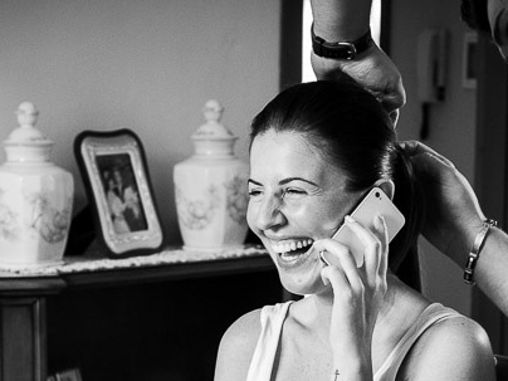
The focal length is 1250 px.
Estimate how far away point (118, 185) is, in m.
3.40
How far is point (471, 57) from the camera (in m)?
4.61
